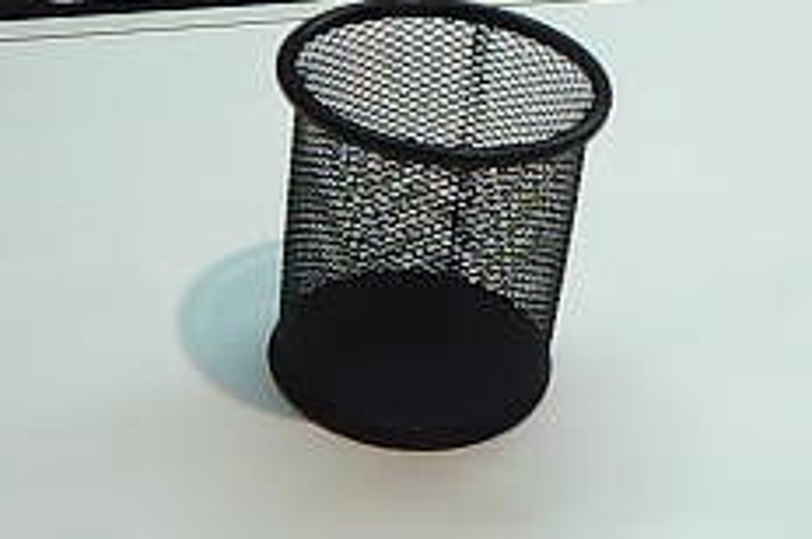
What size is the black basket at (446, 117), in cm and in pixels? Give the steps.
Physical size ≈ 12.8 cm
Edge pixels: (435, 446), (446, 2)
Size in pixels = √((446 - 435)² + (446 - 2)²) = 444 px
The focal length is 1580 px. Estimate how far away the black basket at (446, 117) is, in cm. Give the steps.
Depth = focal length × physical size / size in pixels = 1580 × 12.8 / 444 = 45.5 cm
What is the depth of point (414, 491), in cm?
42.6
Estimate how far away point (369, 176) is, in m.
0.41
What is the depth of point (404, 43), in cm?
46.3
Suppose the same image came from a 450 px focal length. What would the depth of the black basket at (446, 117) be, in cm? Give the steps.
Depth = focal length × physical size / size in pixels = 450 × 12.8 / 444 = 13.0 cm
